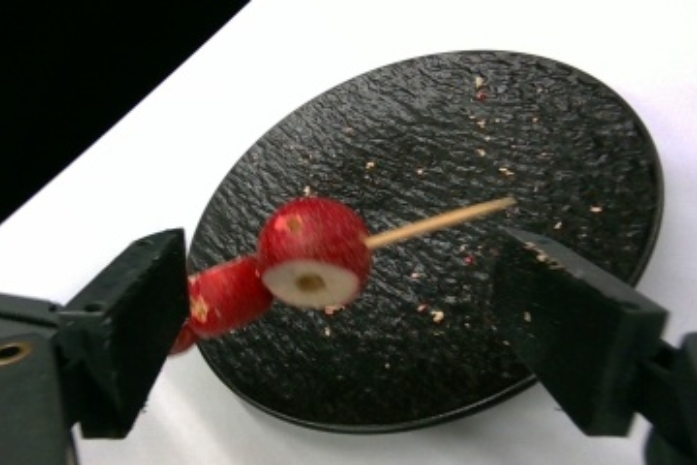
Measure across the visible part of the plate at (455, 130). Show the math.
Physical size ≈ 19.1 cm
Edges: (252, 402), (587, 73)
Size in the image = √((587 − 252)² + (402 − 73)²) = 470 px
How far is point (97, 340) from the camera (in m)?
0.064
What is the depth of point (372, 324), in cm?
16.4
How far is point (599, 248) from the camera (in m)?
0.135
